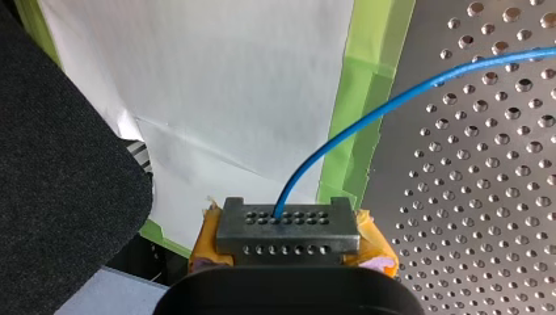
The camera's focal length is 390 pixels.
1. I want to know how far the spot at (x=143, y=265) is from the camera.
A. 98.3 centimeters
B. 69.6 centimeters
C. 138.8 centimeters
A
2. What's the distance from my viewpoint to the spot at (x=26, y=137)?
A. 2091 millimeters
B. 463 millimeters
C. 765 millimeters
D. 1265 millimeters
B
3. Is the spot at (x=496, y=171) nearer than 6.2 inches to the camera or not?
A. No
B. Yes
A
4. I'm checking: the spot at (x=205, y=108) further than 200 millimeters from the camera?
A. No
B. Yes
B
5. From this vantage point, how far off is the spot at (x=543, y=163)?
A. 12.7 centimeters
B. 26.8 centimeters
B
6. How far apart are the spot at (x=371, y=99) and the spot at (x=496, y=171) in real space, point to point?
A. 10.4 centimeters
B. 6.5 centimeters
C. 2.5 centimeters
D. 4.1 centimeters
A
